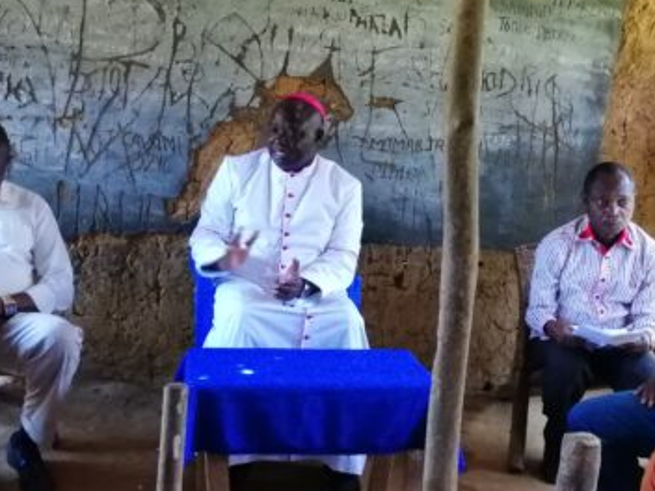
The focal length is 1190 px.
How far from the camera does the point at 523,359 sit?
5689 millimetres

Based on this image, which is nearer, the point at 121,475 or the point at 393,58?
the point at 121,475

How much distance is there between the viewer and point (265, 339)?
542 cm

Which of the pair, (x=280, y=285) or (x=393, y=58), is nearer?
(x=280, y=285)

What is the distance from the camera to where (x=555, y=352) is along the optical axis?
5.49m

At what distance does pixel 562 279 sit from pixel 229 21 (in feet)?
7.17

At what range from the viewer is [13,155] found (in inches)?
240

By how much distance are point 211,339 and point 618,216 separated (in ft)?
6.44

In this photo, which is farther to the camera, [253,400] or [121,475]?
[121,475]

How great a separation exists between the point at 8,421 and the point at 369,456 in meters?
2.01

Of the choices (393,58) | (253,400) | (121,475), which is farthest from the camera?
(393,58)

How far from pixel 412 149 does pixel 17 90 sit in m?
2.12

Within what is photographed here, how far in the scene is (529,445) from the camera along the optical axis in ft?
20.1

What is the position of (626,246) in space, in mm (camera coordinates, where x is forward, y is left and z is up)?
(5584, -1400, -3)

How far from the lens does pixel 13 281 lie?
546cm

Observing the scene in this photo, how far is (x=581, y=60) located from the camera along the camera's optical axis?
21.7 ft

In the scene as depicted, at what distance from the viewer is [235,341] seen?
5354mm

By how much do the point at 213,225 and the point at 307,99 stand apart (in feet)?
2.49

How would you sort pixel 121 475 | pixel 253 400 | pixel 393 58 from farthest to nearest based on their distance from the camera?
pixel 393 58 > pixel 121 475 > pixel 253 400

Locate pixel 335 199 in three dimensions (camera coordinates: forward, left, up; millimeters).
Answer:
(5785, -42, 223)

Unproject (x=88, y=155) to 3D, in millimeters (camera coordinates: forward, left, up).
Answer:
(6212, 1245, 472)

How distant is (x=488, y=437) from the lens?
623 centimetres

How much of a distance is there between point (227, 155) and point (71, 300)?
120 centimetres
